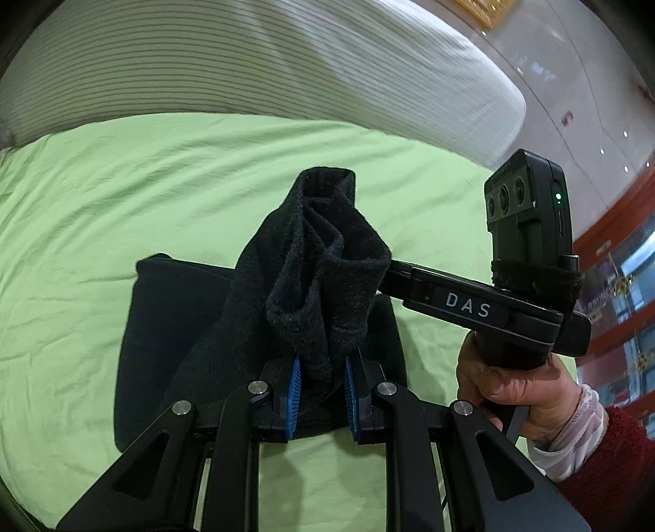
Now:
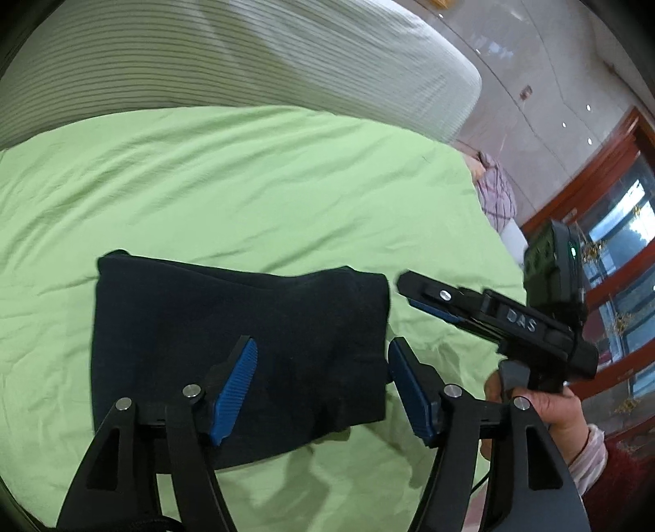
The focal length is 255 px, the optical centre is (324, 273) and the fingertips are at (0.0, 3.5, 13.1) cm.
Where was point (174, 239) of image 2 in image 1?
[222, 245]
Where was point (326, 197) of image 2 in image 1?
[376, 217]
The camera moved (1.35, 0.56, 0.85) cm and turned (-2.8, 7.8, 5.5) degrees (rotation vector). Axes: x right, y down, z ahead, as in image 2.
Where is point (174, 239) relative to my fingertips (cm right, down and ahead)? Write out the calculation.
In image 1: (222, 245)
Lens distortion: too large to triangulate
Depth by eye ≈ 23.0 cm
Right of the camera ≈ -15.7 cm
Down from the camera ≈ -3.5 cm
Offset = (right, down, depth) − fingertips = (-15.7, -3.5, 23.0) − (0.0, 3.5, 13.1) = (-15.7, -7.0, 9.9) cm
Is that point where the fingertips would close? no
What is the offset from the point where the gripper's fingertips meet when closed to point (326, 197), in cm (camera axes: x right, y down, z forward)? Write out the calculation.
In image 1: (376, 217)
Lens distortion: small
Corrected for the turn = (376, 217) rotated by (2.8, -7.8, -5.5) degrees = (335, 202)
Disparity in x = 335 − 326 = 9 px, too small to triangulate
Depth by eye ≈ 34.1 cm
Right of the camera ≈ 0.2 cm
Down from the camera ≈ -10.6 cm
Offset = (right, down, depth) − fingertips = (0.2, -10.6, 34.1) − (0.0, 3.5, 13.1) = (0.2, -14.1, 21.0) cm
Is that point where the fingertips would close? no
